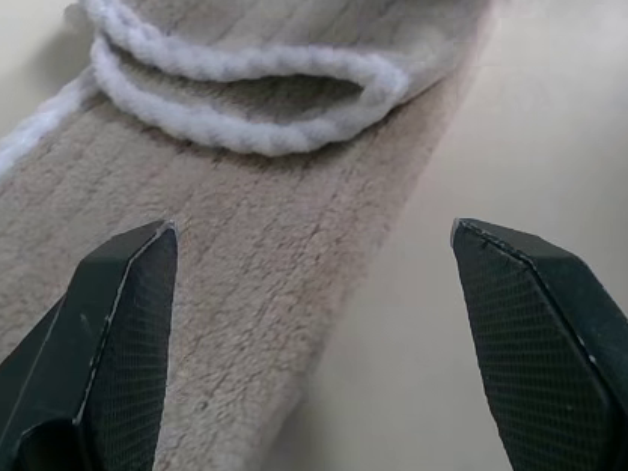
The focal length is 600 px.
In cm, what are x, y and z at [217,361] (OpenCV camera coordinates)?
(-2.1, 2.7, 12.9)

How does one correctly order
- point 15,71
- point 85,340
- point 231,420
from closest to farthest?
point 85,340 → point 231,420 → point 15,71

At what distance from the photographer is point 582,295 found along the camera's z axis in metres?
0.074

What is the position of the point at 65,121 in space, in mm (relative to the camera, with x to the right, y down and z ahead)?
(-76, -35, 174)

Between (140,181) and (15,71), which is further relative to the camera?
(15,71)

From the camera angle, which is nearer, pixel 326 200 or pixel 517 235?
pixel 517 235

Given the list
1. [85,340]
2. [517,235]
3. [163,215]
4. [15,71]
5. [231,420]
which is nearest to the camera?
[85,340]

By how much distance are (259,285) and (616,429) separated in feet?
0.288

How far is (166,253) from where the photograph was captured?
0.101 meters

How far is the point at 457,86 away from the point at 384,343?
89 millimetres

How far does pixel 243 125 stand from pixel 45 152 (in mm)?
59

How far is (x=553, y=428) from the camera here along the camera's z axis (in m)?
0.074

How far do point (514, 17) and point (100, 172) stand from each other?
0.480ft

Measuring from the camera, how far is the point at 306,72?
168mm

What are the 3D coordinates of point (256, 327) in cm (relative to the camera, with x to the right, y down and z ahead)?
(-1.3, 2.0, 13.4)

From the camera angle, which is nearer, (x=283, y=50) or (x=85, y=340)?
(x=85, y=340)

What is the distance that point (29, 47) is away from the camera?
0.200m

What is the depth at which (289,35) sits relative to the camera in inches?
7.16

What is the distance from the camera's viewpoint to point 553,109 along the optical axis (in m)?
0.181

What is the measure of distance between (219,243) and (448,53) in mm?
93

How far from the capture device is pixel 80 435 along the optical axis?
0.058m

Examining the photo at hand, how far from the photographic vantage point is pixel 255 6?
0.190 m
